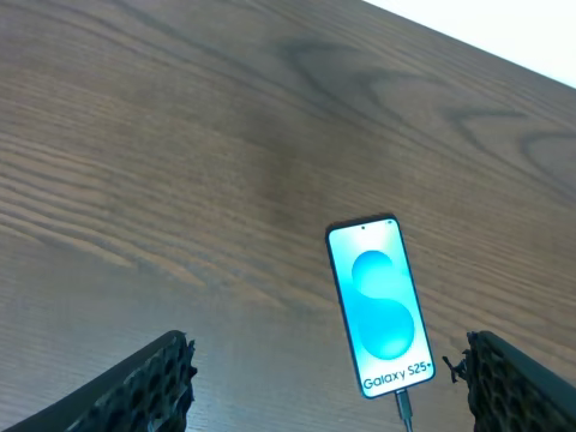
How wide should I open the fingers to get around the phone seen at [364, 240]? roughly 0.075 metres
